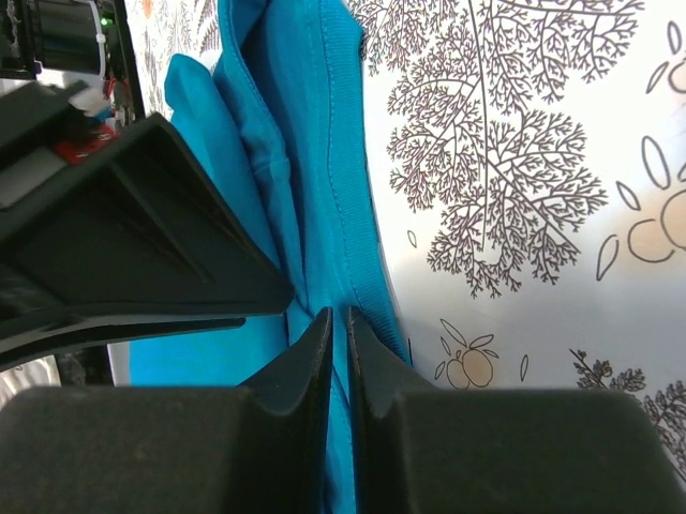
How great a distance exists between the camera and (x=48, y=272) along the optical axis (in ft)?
0.36

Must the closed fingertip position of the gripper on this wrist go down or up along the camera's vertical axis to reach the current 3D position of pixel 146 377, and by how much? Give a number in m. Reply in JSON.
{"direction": "down", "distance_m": 0.047}

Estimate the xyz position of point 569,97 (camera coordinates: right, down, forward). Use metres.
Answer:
(0.047, -0.034, 0.086)

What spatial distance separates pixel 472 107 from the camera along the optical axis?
0.10 m

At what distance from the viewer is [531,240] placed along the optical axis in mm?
96

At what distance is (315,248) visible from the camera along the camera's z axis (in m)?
0.16

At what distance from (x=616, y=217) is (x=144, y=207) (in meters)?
0.12

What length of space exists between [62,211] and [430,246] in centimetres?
10.3

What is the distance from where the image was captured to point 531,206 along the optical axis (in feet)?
0.31

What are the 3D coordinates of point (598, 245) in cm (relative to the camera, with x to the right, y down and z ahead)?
(5.2, -0.3, 8.5)

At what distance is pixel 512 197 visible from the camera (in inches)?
3.89

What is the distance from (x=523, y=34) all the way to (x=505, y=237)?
45mm

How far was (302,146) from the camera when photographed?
0.16 meters

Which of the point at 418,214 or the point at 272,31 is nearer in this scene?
the point at 418,214

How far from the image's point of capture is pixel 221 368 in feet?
0.68

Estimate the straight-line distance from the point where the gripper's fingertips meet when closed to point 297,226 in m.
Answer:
0.04

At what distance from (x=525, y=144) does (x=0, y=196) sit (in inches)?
5.15

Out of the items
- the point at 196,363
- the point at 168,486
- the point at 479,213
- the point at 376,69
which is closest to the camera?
the point at 168,486

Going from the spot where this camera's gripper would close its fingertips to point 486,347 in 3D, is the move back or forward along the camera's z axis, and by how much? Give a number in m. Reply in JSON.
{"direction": "back", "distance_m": 0.039}

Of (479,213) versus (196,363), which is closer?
(479,213)

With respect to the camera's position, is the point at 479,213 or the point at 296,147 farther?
the point at 296,147

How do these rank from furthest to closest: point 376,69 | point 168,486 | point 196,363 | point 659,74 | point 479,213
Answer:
point 196,363 → point 376,69 → point 479,213 → point 659,74 → point 168,486

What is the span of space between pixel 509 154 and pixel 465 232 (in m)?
0.02

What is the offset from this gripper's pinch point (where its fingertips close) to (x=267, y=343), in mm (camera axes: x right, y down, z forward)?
(-32, 16, 34)

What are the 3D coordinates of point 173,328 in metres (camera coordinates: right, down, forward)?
(-0.064, 0.025, 0.159)

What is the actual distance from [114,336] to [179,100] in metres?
0.12

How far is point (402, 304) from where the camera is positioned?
133 mm
